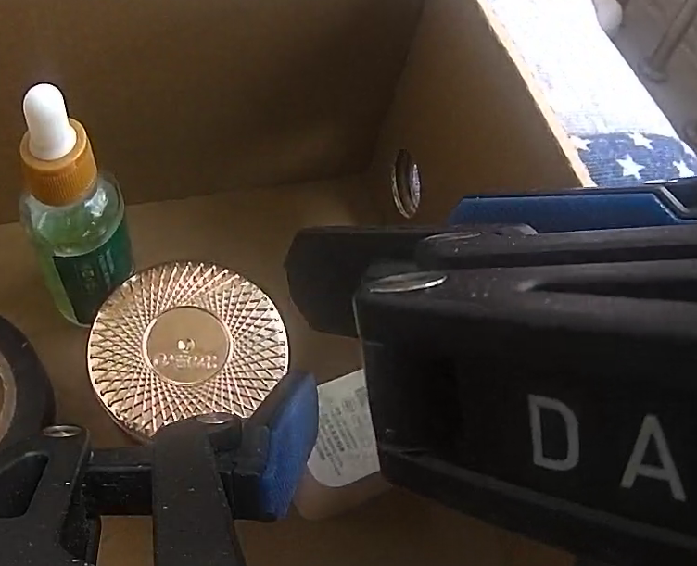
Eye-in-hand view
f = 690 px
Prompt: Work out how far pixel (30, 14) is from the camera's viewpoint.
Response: 16.9cm

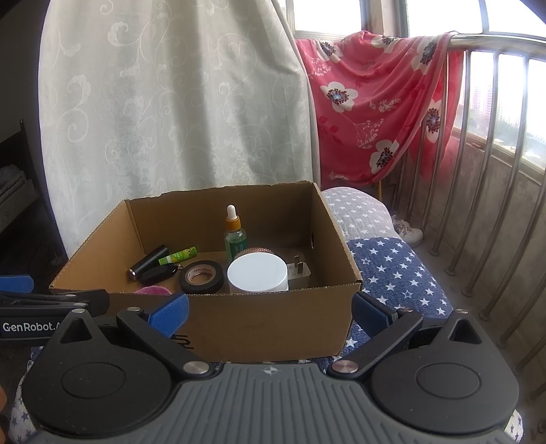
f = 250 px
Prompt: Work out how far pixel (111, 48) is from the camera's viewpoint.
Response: 37.7cm

